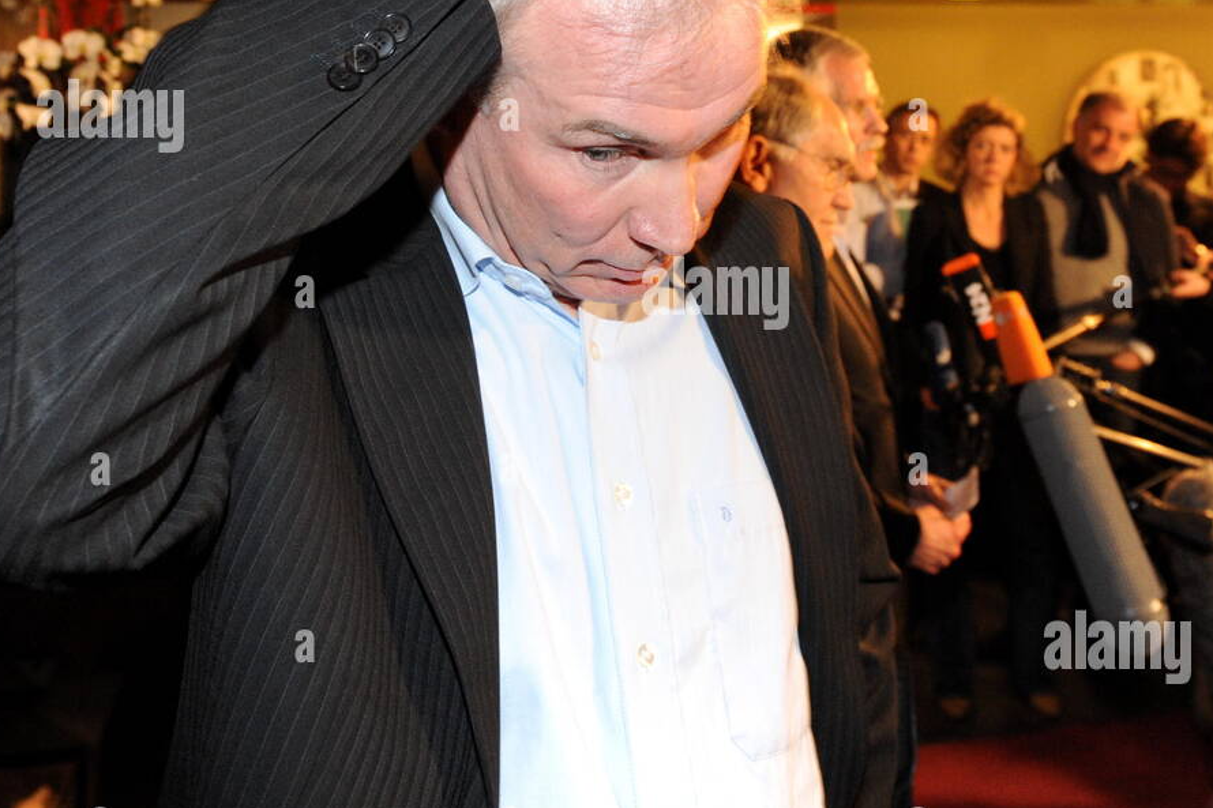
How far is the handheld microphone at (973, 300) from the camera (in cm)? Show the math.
Edge pixels: (954, 257), (995, 338)
Real span parallel to the image plane ≈ 17.0 cm
Apparent span = √((995 - 954)² + (338 - 257)²) = 91 px
Focal length ≈ 1400 px
Depth = focal length · real span / apparent span = 1400 · 17.0 / 91 = 261.5 cm
